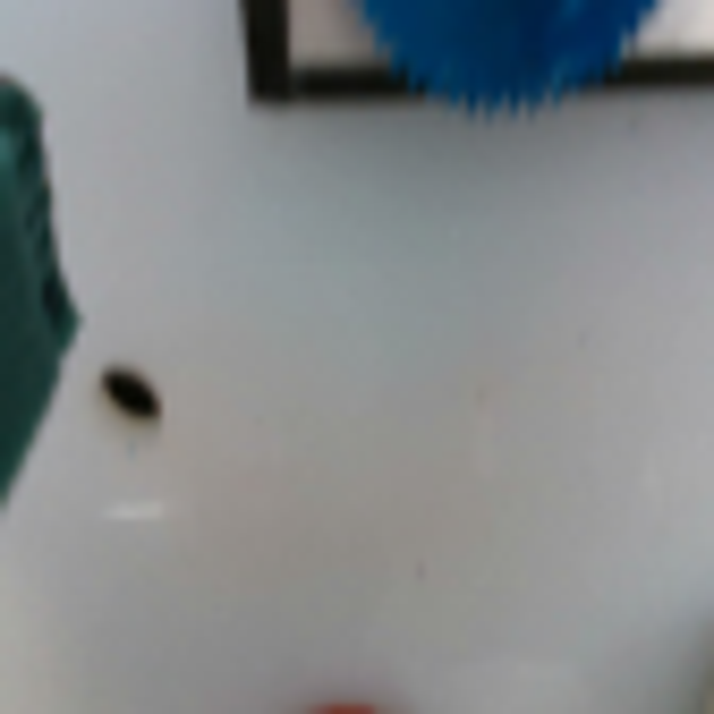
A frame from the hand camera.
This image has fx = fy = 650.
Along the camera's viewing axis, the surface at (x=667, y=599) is 30.7 centimetres out.
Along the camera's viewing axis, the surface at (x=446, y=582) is 29.9 centimetres out.
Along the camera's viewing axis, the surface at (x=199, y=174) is 24.0 centimetres out.
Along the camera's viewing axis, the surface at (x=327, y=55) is 22.9 centimetres out.
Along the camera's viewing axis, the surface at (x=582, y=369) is 27.5 centimetres out.
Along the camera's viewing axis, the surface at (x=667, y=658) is 31.8 centimetres out.
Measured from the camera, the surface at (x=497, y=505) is 28.6 centimetres away.
